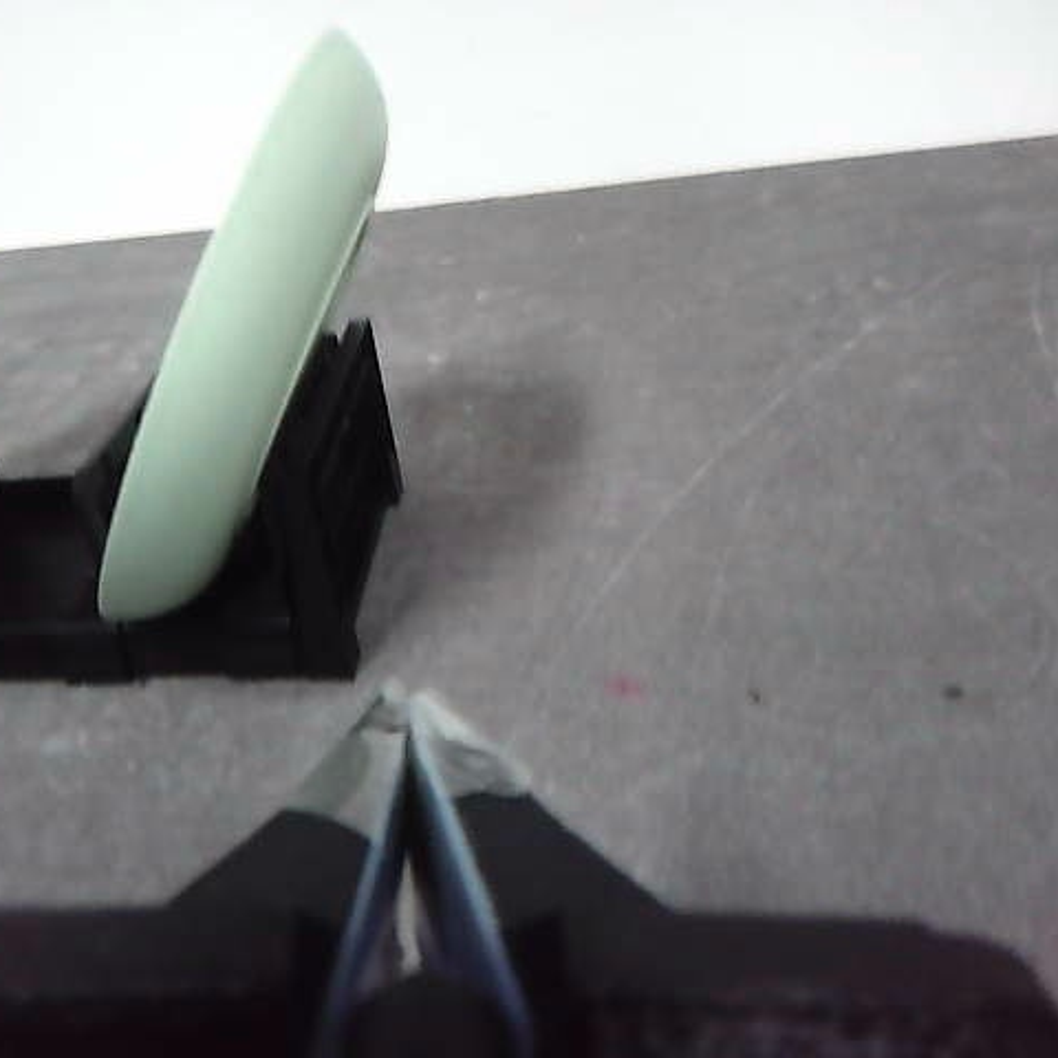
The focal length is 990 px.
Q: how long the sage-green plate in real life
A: About 0.174 metres, I think.
